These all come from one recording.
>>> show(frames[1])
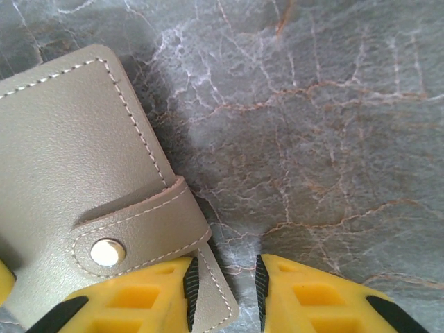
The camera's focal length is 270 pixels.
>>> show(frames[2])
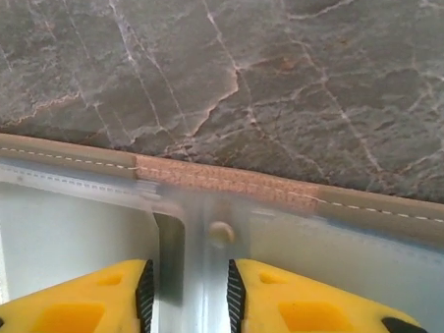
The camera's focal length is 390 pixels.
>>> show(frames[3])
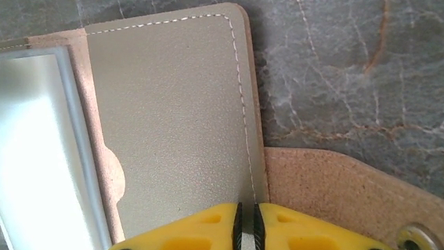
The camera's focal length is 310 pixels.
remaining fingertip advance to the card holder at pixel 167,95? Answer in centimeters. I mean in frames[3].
1.7
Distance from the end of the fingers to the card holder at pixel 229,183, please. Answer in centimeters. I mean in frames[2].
2.5
